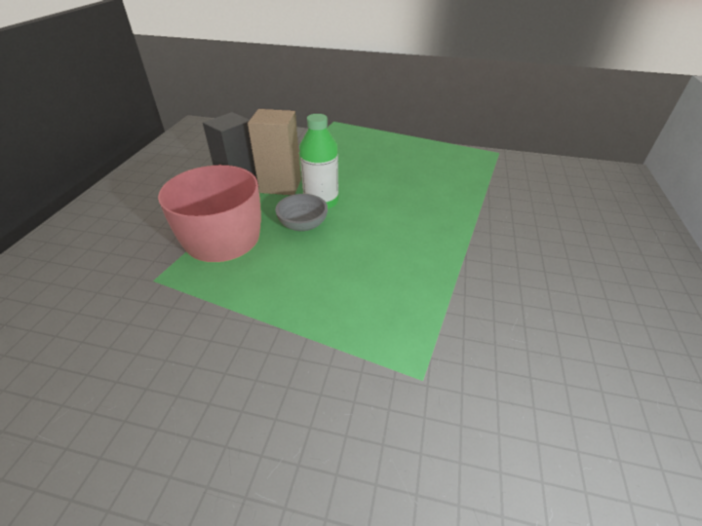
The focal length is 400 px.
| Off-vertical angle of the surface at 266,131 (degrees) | 0 |
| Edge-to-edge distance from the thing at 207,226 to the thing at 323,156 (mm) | 86 |
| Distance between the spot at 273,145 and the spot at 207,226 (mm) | 202 |
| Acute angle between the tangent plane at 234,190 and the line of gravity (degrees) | 6 |
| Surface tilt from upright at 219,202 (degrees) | 10 |
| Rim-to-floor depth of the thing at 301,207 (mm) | 31 |
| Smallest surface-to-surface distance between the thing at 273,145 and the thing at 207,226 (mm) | 66 |
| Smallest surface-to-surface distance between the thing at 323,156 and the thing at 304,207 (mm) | 6 |
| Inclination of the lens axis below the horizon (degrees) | 42 |
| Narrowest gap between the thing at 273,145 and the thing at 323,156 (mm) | 20 |
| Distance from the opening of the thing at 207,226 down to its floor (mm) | 84 |
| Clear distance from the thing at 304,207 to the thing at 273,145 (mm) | 48 |
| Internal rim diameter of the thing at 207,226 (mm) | 131 |
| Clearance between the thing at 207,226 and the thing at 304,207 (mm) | 23 |
